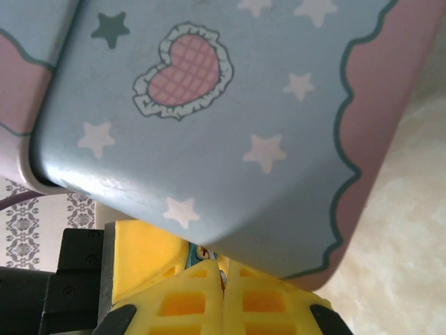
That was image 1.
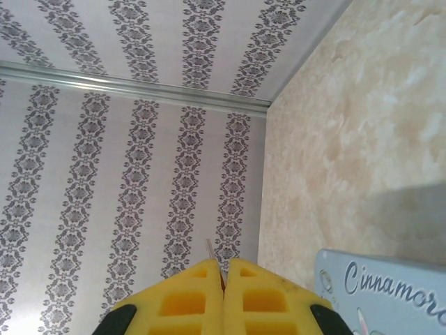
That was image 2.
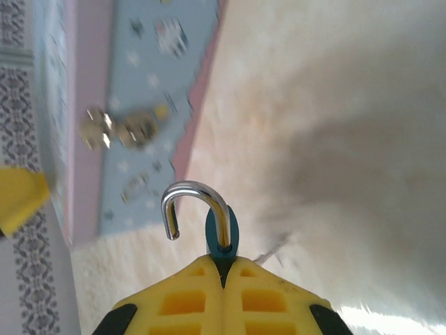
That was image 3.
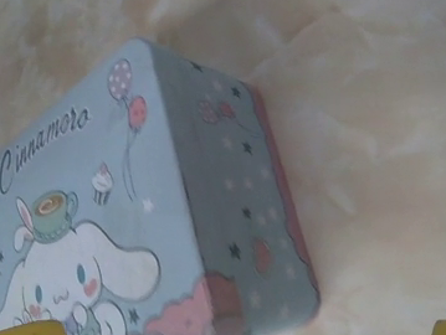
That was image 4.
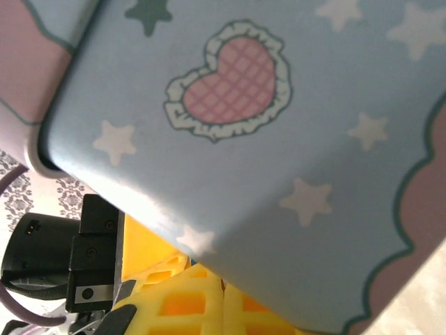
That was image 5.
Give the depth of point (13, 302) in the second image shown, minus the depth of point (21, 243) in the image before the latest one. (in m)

0.406m

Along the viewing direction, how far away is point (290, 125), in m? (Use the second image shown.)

approx. 0.560m

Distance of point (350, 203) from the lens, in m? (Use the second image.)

approx. 0.328m

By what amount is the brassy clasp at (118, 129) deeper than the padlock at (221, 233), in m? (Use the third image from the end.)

approx. 0.054m

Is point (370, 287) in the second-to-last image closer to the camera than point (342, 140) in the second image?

yes

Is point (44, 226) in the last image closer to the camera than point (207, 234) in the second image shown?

yes

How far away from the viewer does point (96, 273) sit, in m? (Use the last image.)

approx. 0.162m

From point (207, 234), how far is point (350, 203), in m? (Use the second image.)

approx. 0.475m

